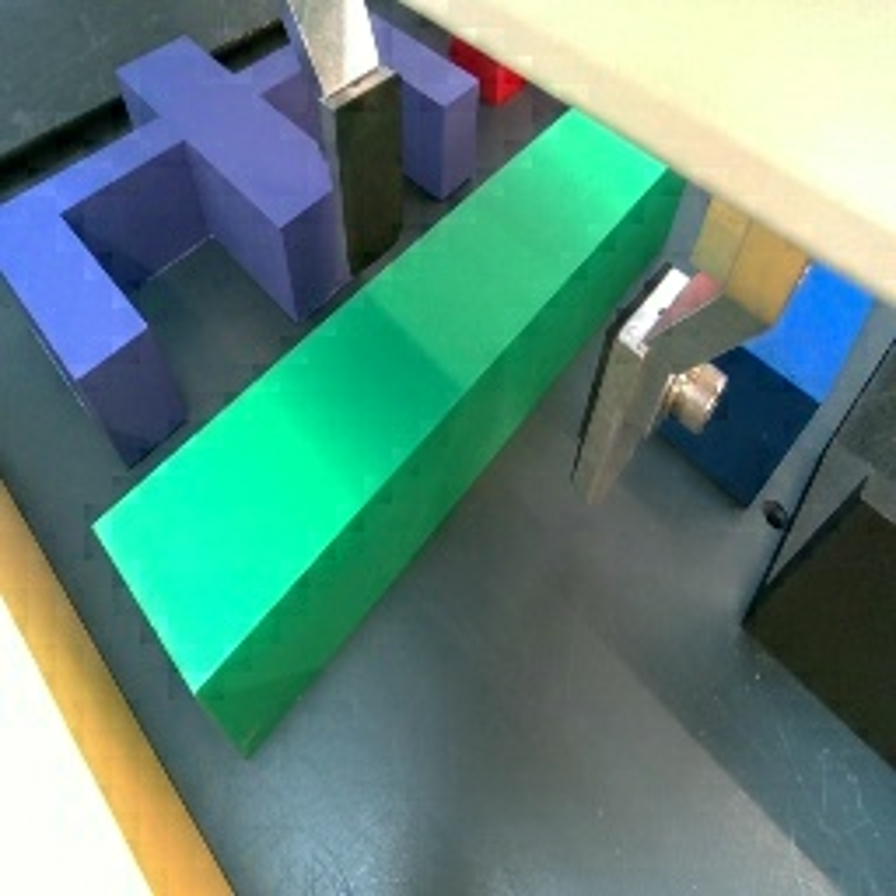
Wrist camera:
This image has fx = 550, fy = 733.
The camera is 134 mm above the table.
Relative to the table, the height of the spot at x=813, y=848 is 0 mm.
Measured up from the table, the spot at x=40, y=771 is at 54 mm.
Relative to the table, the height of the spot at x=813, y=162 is 103 mm.
